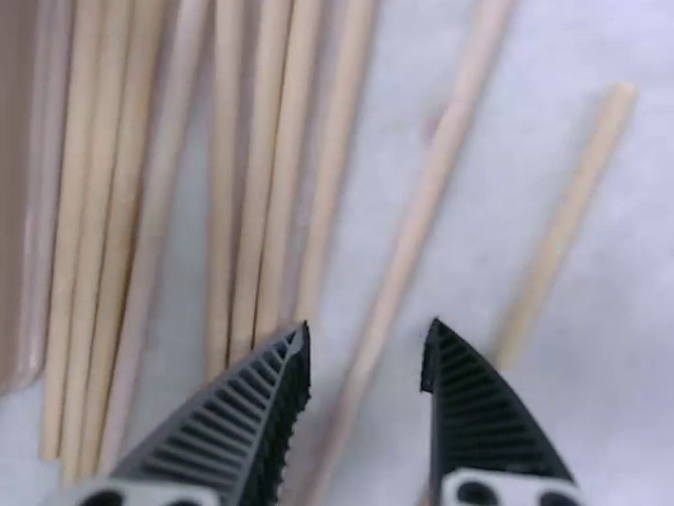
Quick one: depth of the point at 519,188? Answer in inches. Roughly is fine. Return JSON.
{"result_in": 5}
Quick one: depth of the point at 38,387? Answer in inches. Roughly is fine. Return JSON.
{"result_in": 6}
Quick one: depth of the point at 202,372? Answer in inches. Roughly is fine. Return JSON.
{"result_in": 6}
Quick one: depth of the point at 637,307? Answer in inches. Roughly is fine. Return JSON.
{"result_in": 5}
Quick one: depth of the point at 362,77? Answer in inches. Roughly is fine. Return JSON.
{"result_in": 4}
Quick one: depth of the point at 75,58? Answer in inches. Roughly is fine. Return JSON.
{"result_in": 5}
